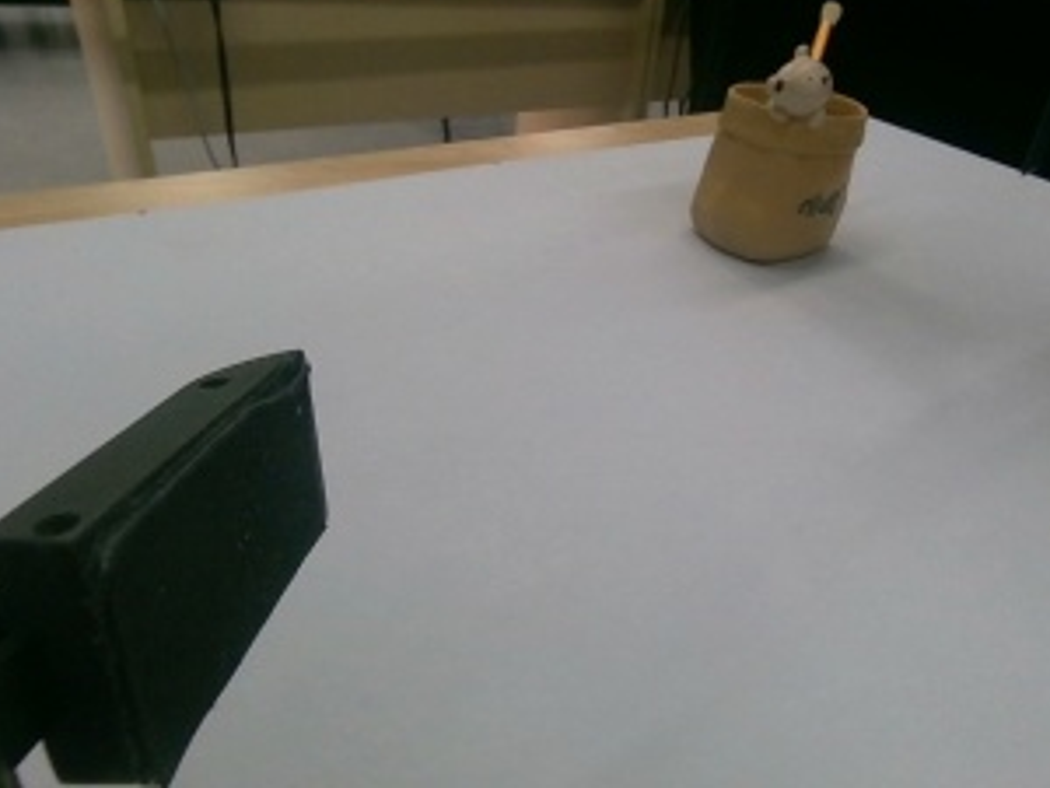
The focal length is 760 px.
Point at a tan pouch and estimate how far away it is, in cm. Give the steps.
Position in the image: (778, 166)
Endpoints: (750, 260), (794, 120)
Span in pixels = √((794 - 750)² + (260 - 120)²) = 147 px
Real span ≈ 7.2 cm
Depth = focal length · real span / span in pixels = 760 · 7.2 / 147 = 37.2 cm
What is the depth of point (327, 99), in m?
1.54
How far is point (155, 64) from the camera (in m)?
1.33
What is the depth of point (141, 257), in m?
0.33
